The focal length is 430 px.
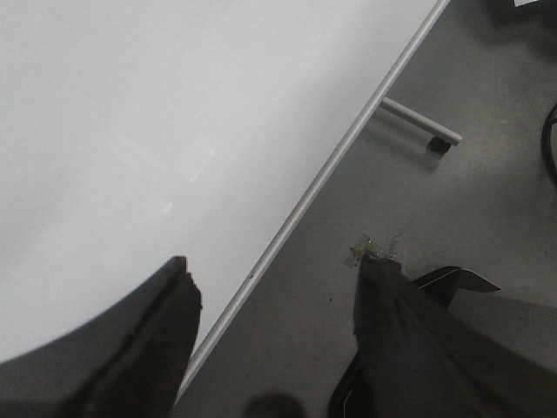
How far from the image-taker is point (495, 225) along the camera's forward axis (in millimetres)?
1135

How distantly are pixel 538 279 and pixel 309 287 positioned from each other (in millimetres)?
576

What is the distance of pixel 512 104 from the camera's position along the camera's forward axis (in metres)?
1.253

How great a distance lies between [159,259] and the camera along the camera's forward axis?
35.7 centimetres

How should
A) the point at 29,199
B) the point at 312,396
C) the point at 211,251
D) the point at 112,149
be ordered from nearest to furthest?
the point at 29,199 < the point at 112,149 < the point at 211,251 < the point at 312,396

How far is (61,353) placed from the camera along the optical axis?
7.1 centimetres

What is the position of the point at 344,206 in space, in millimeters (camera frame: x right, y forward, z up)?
(178, 1164, -47)

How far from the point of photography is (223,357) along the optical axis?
1036 millimetres

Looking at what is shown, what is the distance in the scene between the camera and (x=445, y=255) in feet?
3.635

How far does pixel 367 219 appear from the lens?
1.150 metres

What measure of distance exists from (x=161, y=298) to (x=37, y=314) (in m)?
0.257

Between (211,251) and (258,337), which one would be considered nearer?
(211,251)

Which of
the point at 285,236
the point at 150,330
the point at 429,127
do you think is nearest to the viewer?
the point at 150,330

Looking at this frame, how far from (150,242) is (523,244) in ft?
3.517

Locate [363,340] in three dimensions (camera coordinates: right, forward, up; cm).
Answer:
(2.2, 11.3, -4.0)

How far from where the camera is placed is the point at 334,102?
1.507 feet

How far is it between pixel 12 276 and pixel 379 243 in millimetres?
953

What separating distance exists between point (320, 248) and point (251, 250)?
2.338 ft

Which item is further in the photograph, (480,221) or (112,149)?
(480,221)

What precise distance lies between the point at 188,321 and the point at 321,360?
3.271 feet

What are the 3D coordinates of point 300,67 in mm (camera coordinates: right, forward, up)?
(21, 410, 117)

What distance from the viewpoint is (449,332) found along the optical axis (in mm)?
80

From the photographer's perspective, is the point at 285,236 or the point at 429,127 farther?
the point at 429,127
